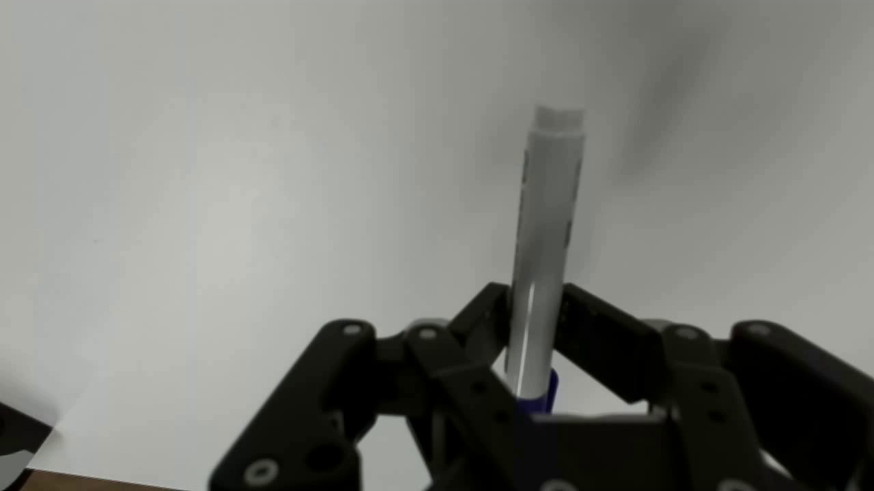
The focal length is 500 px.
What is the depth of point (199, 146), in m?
0.24
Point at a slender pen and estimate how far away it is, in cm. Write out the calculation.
Pixel: (545, 239)
Edges: (515, 250), (567, 256)
Apparent size = sqrt((567 - 515)**2 + (256 - 250)**2) = 52 px
Real size ~ 1.5 cm
Depth = focal length * real size / apparent size = 500 * 1.5 / 52 = 14.4 cm
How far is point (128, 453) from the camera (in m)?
0.43
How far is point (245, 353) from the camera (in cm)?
34.0
